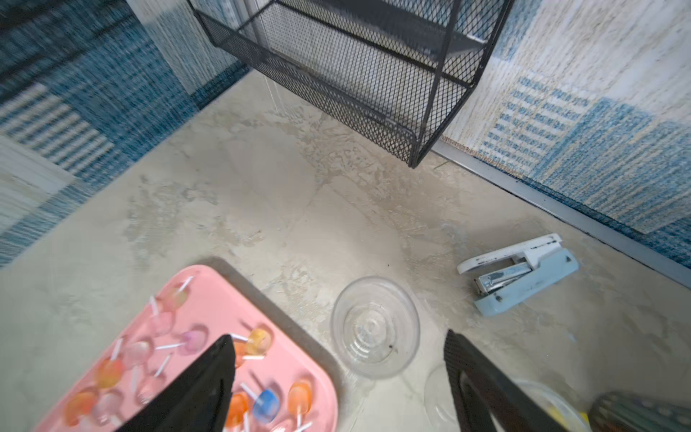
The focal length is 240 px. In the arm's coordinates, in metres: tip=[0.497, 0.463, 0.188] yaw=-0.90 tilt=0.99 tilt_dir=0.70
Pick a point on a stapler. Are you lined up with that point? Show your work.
Stapler: pixel (543, 263)
Where the gripper would land, going straight down: (351, 360)
Gap right in the image ≈ 0.188 m
Gap up in the image ≈ 0.077 m
Image right, in the arm's axes = (cos(yaw), sin(yaw)) = (cos(-0.90), sin(-0.90)) = (0.622, -0.783)
Image up, in the arm's axes = (-sin(yaw), cos(yaw)) = (0.783, 0.622)
Move = gap right × image right + gap up × image up = 0.188 × (0.622, -0.783) + 0.077 × (0.783, 0.622) = (0.177, -0.099) m
New position = tip + move = (0.497, 0.463) + (0.177, -0.099) = (0.674, 0.364) m
Distance to move = √(0.177² + (-0.099)²) = 0.203 m
Lined up (within 0.02 m)? 0.203 ≥ 0.02, so no
